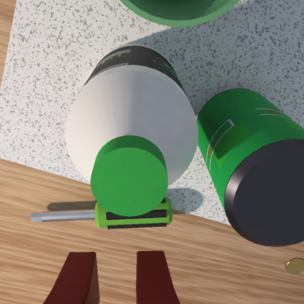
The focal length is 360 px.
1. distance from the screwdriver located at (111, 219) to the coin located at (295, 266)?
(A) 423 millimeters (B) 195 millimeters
(B) 195 millimeters
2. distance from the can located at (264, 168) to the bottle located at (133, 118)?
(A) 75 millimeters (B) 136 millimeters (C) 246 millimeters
(A) 75 millimeters
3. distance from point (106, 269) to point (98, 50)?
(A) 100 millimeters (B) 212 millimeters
(B) 212 millimeters
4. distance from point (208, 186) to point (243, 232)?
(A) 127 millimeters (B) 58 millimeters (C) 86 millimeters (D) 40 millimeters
(A) 127 millimeters
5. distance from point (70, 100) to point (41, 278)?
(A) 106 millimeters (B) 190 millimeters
(B) 190 millimeters
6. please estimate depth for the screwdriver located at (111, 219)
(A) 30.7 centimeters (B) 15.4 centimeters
(A) 30.7 centimeters
